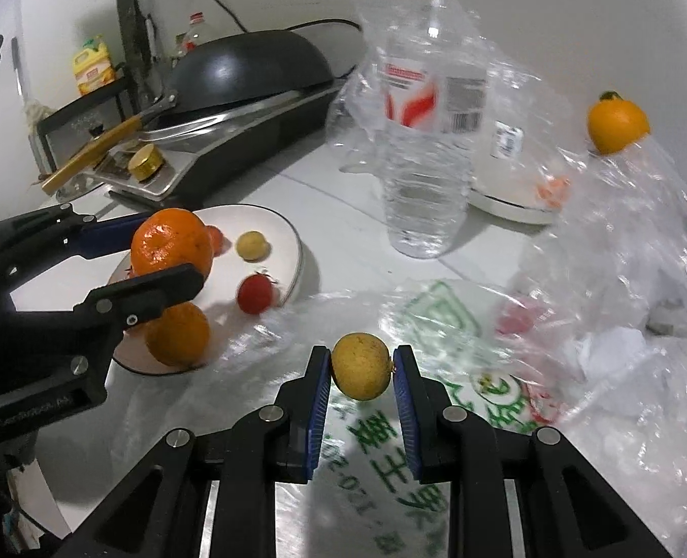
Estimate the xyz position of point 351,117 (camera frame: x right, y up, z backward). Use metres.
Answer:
(0.007, 0.177, -0.310)

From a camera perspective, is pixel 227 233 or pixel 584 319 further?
pixel 227 233

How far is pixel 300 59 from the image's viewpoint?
1.239 ft

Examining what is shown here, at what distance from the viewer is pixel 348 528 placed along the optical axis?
120mm

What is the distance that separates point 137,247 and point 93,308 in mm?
45

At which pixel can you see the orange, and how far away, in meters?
(171, 245), 0.125 meters

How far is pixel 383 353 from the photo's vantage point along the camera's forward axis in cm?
11.4

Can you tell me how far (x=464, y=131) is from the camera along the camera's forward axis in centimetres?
17.4

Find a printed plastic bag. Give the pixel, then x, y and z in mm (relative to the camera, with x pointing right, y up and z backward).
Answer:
(391, 423), at (26, -81, -161)

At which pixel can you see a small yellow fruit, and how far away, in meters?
(360,367), 0.109 meters

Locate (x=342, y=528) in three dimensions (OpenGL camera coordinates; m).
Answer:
(-0.002, -0.126, -0.120)

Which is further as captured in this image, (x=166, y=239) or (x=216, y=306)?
(x=216, y=306)

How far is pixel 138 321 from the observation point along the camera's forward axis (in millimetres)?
104

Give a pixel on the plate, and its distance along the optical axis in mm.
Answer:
(289,245), 232 mm

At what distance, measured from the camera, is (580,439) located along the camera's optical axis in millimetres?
120

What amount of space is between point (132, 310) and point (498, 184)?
0.283m

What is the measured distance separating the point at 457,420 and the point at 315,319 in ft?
0.371

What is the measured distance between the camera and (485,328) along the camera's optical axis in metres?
0.175

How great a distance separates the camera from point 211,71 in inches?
13.15

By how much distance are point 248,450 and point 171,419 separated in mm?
139

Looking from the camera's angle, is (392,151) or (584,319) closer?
(584,319)
